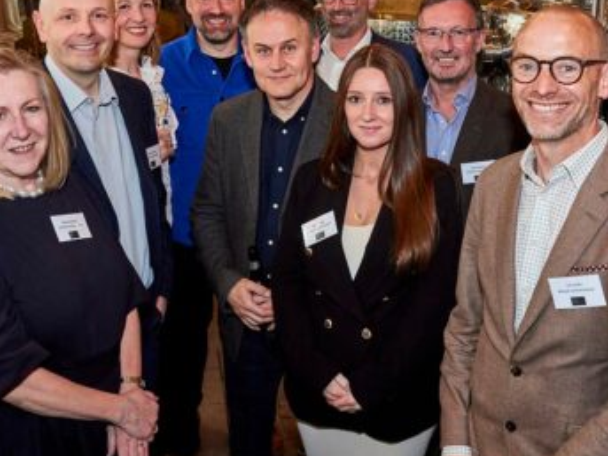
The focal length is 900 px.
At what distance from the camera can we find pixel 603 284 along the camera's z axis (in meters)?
1.74

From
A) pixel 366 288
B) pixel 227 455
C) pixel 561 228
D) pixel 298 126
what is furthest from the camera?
pixel 227 455

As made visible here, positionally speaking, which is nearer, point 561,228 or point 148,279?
point 561,228

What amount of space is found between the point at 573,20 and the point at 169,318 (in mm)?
2112

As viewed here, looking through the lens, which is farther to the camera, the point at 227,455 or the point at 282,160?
the point at 227,455

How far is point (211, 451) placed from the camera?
3730 millimetres

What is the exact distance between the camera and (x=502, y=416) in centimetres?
195

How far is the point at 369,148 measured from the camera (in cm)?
230

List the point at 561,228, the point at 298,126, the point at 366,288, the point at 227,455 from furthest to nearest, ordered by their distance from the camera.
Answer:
the point at 227,455, the point at 298,126, the point at 366,288, the point at 561,228

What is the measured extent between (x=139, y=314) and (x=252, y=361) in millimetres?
512

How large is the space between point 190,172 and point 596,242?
1.91 m

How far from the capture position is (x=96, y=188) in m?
2.50

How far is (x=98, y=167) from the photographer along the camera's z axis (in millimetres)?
2724

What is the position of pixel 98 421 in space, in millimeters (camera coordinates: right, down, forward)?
(-479, 450, 2131)

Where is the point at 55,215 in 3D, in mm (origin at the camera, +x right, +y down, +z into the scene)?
(-557, -28, 2043)

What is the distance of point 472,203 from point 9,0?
7.04 meters

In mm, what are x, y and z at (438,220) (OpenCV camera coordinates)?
(336, -18, 2249)

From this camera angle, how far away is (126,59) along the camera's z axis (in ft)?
11.2

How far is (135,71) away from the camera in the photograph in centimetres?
343

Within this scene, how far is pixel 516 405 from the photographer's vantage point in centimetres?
191

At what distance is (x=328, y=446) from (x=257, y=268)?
23.7 inches

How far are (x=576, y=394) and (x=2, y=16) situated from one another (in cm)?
752

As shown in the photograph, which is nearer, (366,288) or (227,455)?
(366,288)
